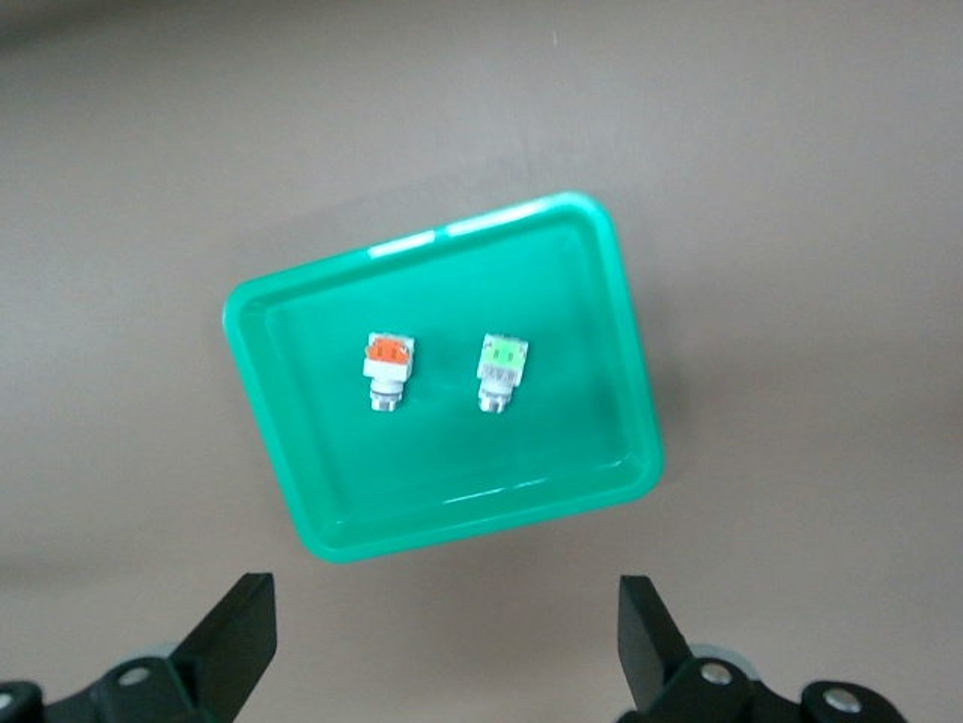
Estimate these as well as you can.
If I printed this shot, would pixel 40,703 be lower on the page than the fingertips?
Yes.
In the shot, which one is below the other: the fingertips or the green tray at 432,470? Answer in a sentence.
The fingertips appear below the green tray at 432,470 in the shot.
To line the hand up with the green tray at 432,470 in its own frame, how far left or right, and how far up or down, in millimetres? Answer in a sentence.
The alignment correction needed for the green tray at 432,470 in gripper coordinates is 40 millimetres to the left and 64 millimetres down.
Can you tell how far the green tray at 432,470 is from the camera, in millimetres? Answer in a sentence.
The estimated depth of the green tray at 432,470 from the camera is 536 millimetres.
